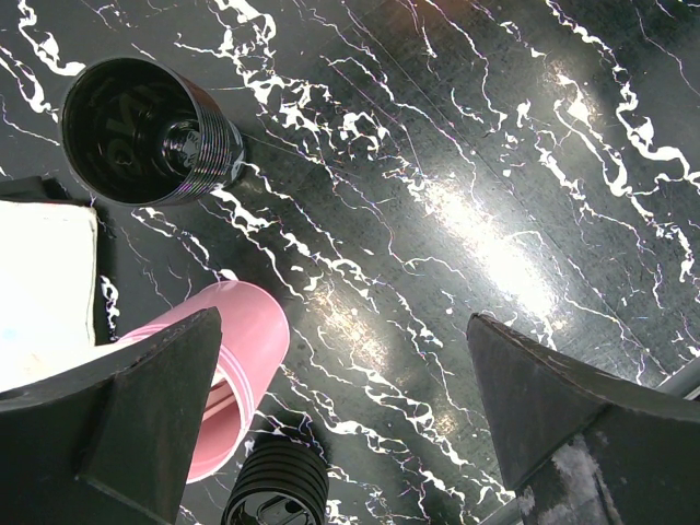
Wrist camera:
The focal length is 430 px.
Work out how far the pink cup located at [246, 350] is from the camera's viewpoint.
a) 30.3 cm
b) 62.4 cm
a
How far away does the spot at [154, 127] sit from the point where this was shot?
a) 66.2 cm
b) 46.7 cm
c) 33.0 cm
c
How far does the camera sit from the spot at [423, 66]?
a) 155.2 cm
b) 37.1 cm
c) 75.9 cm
b
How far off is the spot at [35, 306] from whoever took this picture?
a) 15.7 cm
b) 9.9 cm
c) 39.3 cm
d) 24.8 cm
c
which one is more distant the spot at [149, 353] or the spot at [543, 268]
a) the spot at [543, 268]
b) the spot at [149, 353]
a
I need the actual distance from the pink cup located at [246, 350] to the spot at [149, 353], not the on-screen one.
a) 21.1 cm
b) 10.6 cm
a
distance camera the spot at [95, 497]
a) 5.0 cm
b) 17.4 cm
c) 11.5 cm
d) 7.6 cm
d
